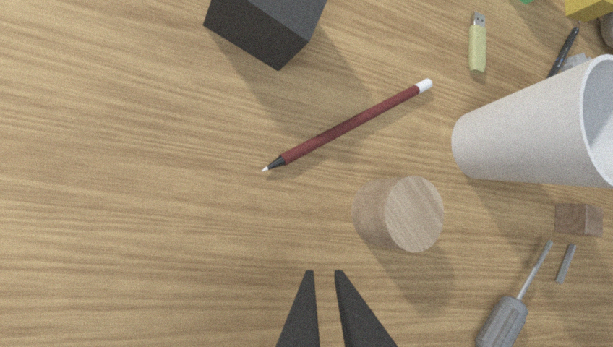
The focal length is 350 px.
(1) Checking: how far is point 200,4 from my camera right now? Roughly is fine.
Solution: It's roughly 197 mm from the lens.
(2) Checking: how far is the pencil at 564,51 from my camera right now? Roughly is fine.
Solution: It's roughly 337 mm from the lens.
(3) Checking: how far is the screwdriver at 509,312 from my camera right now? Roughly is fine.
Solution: It's roughly 262 mm from the lens.
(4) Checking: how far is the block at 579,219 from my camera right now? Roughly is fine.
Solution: It's roughly 302 mm from the lens.
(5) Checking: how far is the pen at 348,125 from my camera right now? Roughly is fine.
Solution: It's roughly 224 mm from the lens.
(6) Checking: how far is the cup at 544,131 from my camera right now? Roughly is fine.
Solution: It's roughly 201 mm from the lens.
